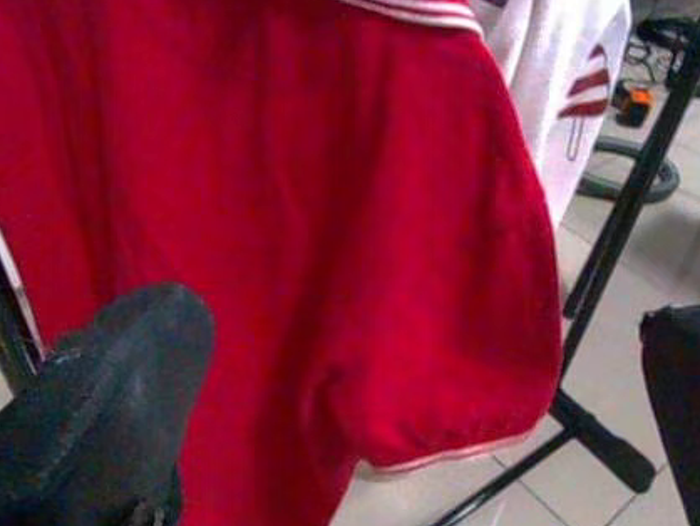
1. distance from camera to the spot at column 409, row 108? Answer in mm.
Roughly 314 mm.
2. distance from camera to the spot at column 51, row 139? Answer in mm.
Roughly 411 mm.
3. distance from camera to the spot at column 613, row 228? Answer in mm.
Roughly 861 mm.
